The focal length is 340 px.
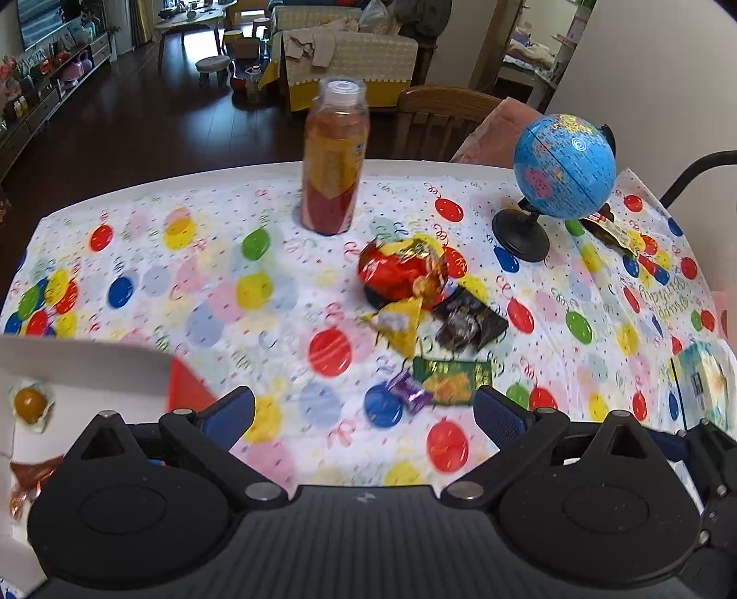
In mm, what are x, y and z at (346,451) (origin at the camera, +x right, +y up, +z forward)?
(-17, -131, 293)

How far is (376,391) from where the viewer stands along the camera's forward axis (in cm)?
32.7

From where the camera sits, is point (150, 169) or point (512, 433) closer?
point (512, 433)

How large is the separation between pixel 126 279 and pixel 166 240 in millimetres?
73

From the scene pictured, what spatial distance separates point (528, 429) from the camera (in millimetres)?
83

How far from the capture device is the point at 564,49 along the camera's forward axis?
1.897 meters

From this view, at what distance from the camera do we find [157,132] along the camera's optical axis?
1.684 m

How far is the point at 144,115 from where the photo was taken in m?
1.788

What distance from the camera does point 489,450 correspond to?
0.309 meters

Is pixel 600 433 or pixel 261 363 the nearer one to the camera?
pixel 600 433

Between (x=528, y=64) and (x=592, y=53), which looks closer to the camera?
(x=592, y=53)

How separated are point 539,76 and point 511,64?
0.312 metres

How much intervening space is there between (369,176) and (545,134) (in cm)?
26.1

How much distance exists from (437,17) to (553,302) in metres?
1.797

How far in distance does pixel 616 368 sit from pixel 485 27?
205.3cm

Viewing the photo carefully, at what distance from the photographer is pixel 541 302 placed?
41.6 cm

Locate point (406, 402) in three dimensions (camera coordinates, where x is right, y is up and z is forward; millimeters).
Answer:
(40, -93, 324)

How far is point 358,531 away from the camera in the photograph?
0.160ft

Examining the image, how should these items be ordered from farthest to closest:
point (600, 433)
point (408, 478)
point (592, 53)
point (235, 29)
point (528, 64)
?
point (235, 29), point (528, 64), point (592, 53), point (408, 478), point (600, 433)

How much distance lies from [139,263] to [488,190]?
525 millimetres

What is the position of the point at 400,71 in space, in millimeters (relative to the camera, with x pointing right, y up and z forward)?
(192, 1276, 1550)

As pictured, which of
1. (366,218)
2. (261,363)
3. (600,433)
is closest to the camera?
(600,433)

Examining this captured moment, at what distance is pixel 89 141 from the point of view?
1601mm
